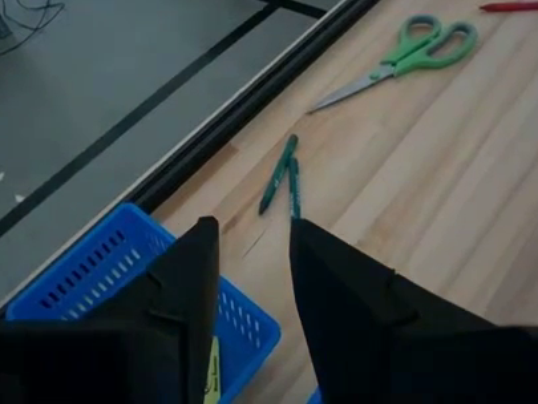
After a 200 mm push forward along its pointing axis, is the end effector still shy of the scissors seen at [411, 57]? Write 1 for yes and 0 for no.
1
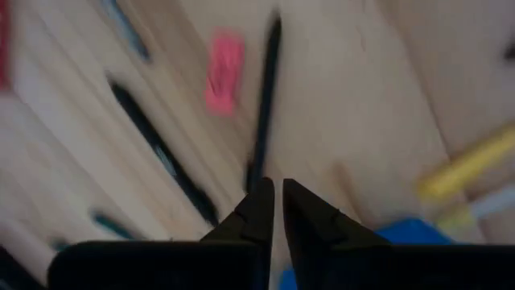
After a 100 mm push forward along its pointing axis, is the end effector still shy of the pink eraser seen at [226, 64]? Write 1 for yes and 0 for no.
0
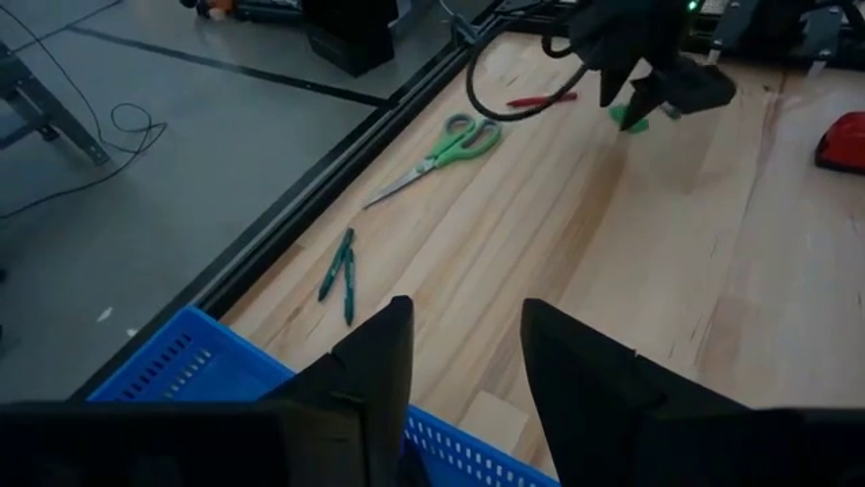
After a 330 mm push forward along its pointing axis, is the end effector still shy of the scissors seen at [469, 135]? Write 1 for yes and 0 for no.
1
